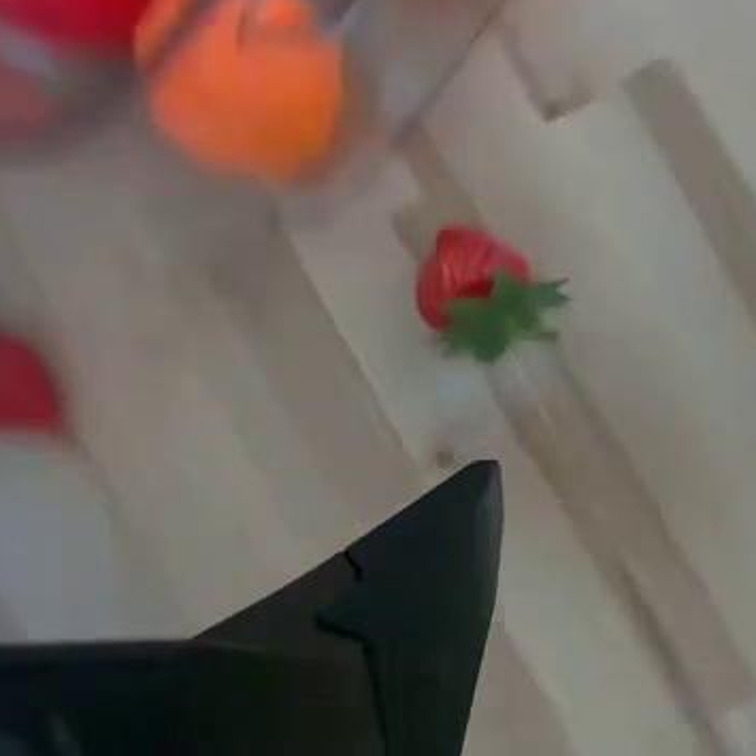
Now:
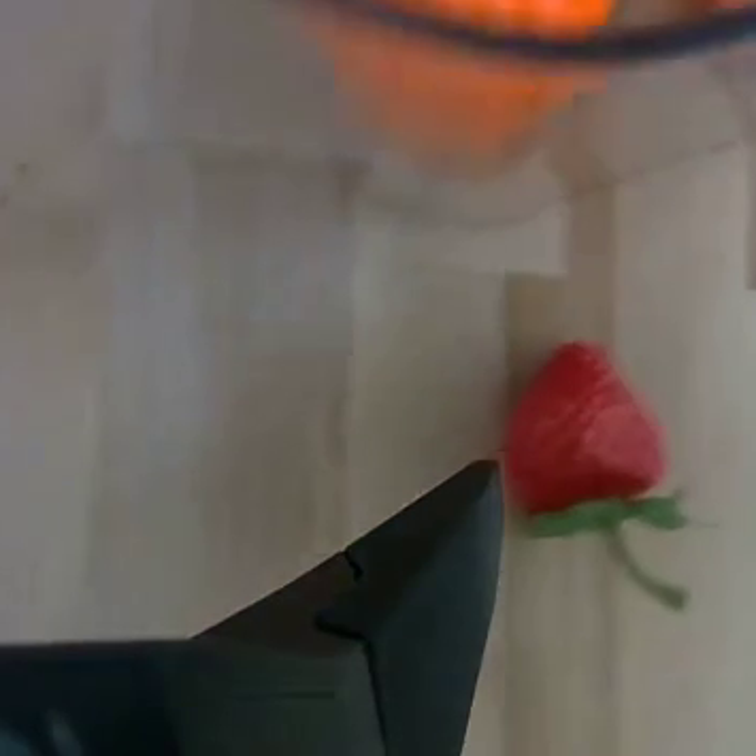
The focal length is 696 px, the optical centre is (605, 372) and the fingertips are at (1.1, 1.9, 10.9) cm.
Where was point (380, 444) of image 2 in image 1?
[376, 352]
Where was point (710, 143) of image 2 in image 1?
[465, 45]
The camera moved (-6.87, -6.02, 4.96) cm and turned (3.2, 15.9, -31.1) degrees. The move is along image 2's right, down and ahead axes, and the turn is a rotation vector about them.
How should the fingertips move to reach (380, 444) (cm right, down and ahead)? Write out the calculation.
In image 1: (376, 352)
Lens distortion: small
Without the rotation = (376, 352) rotated by (-3.2, -15.9, 31.1) degrees = (187, 202)
Parallax in y = 202 − 444 = -242 px
Pixels from centre = 202 − 372 = -170 px
Depth = (focal length × move down − pixels from centre × move ahead) ÷ parallax = (696 × (-6.02) − (-170) × 4.96) ÷ (-242) = (-4189.92 − (-843.2)) ÷ (-242) = -3346.72 ÷ (-242) = 13.8 cm
Right of the camera = (x − centre x) × depth ÷ focal length = (380 − 605) × 13.8 ÷ 696 = -4.5 cm
Down from the camera = (y − centre y) × depth ÷ focal length = (444 − 372) × 13.8 ÷ 696 = 1.4 cm
Offset = (right, down, depth) − fingertips = (-4.5, 1.4, 13.8) − (1.1, 1.9, 10.9) = (-5.6, -0.5, 2.9) cm
Between the fingers? no
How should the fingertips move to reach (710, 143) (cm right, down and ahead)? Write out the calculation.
In image 1: (465, 45)
Lens distortion: small
Without the rotation = (465, 45) rotated by (-3.2, -15.9, 31.1) degrees = (459, -6)
Parallax in x = 459 − 710 = -251 px
Pixels from centre = 459 − 605 = -146 px
Depth = (focal length × move right − pixels from centre × move ahead) ÷ parallax = (696 × (-6.87) − (-146) × 4.96) ÷ (-251) = (-4781.52 − (-724.16)) ÷ (-251) = -4057.36 ÷ (-251) = 16.2 cm
Right of the camera = (x − centre x) × depth ÷ focal length = (710 − 605) × 16.2 ÷ 696 = 2.4 cm
Down from the camera = (y − centre y) × depth ÷ focal length = (143 − 372) × 16.2 ÷ 696 = -5.3 cm
Offset = (right, down, depth) − fingertips = (2.4, -5.3, 16.2) − (1.1, 1.9, 10.9) = (1.3, -7.2, 5.3) cm
Between the fingers? no
